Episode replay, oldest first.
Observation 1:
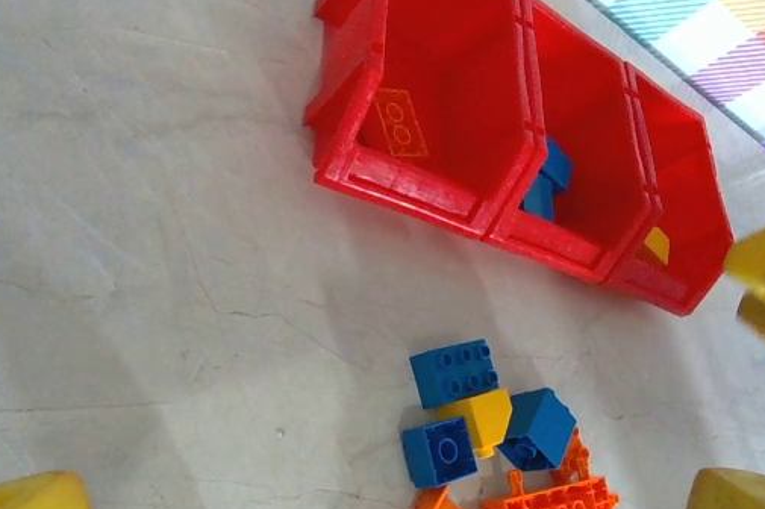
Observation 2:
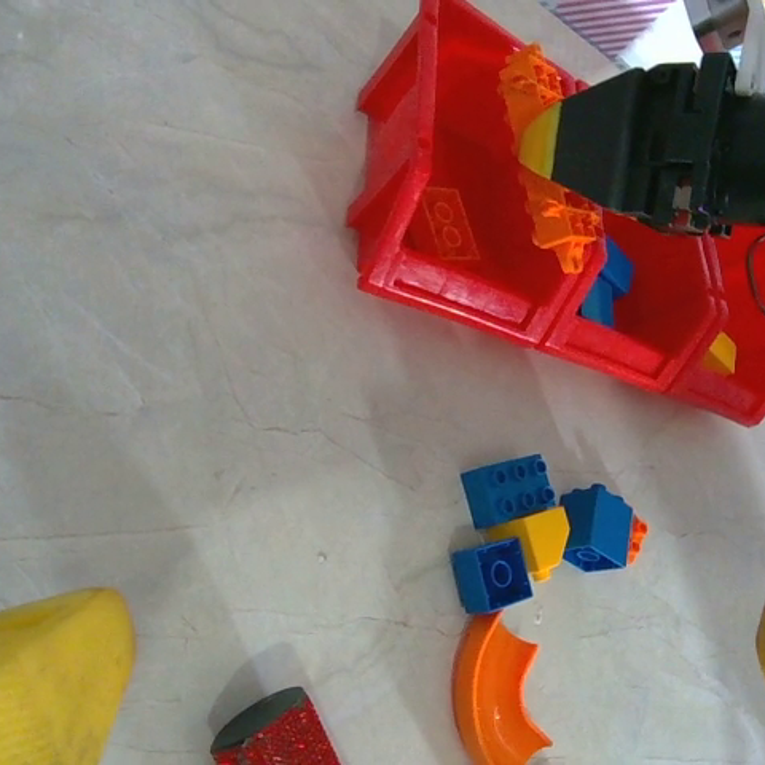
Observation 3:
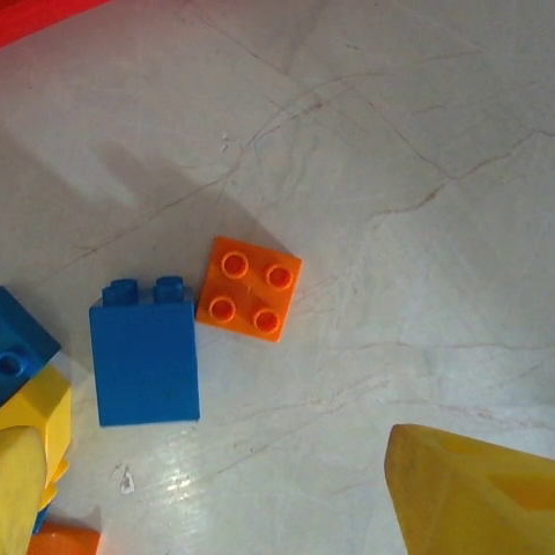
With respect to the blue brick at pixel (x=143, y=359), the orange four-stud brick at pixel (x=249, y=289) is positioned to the right in the frame.
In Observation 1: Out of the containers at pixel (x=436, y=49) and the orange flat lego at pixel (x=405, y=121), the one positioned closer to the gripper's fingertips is the orange flat lego.
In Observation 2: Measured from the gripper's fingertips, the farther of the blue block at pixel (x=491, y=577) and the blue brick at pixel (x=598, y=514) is the blue brick.
